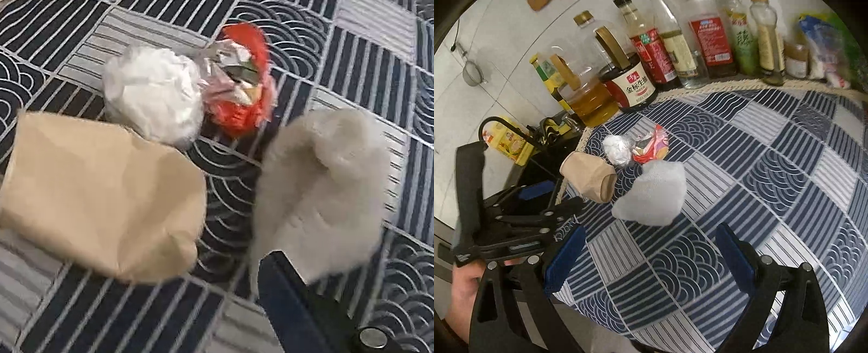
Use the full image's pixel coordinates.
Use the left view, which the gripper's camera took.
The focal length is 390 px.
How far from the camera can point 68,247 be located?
0.414ft

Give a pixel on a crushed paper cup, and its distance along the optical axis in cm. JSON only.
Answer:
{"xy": [101, 200], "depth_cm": 13.2}

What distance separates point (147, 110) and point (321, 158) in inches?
3.14

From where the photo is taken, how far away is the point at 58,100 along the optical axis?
21.1 centimetres

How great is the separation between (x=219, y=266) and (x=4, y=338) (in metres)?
0.11

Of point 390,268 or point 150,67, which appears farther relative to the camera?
point 390,268

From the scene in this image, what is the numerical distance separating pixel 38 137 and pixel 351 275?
0.549ft

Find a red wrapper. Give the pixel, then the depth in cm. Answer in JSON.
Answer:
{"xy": [238, 90], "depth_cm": 18.7}

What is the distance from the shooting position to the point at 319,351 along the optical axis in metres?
0.08

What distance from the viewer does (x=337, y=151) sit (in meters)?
0.17

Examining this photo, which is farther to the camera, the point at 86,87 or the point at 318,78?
the point at 318,78

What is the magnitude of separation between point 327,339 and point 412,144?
202 millimetres

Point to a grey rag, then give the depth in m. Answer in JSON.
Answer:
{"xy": [316, 203], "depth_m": 0.162}

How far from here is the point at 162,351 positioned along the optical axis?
0.545ft

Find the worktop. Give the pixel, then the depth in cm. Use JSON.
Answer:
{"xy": [411, 60], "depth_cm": 28.2}

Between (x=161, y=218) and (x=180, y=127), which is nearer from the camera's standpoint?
(x=161, y=218)

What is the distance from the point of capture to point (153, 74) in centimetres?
16.7

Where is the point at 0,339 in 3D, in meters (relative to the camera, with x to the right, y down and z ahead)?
(-0.096, 0.078, 0.150)

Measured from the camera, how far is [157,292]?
0.581ft

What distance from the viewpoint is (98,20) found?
24.2 cm

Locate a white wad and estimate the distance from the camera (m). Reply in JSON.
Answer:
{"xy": [154, 92], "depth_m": 0.168}

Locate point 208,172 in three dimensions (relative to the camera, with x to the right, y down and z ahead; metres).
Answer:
(-0.005, -0.002, 0.208)
